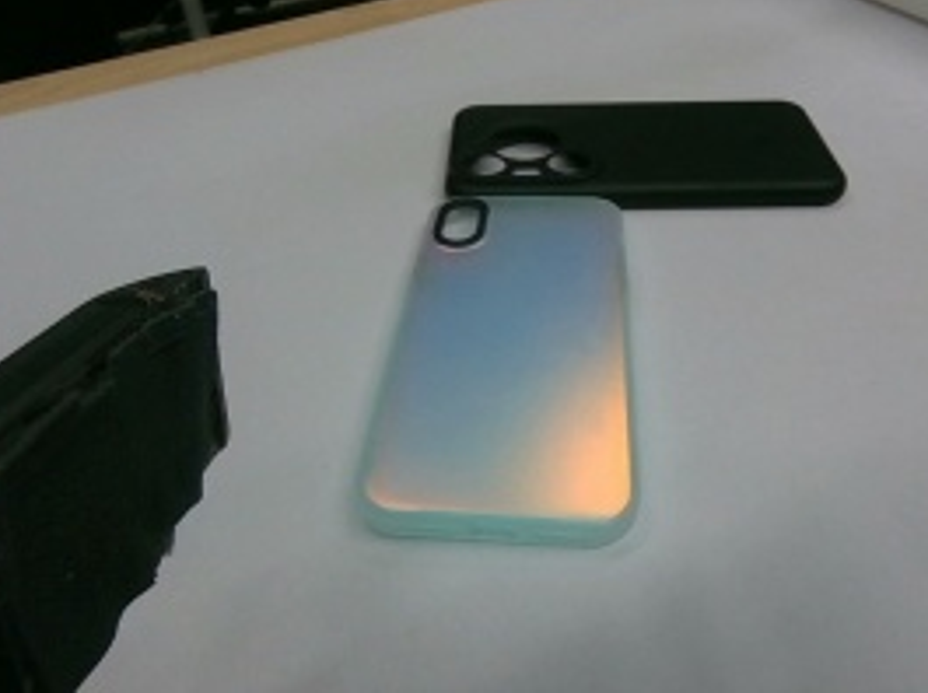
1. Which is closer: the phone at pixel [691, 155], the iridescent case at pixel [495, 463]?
The nearer one is the iridescent case.
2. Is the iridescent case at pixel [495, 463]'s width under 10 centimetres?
Yep
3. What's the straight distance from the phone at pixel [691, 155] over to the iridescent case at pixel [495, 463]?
My estimate is 6.9 inches.
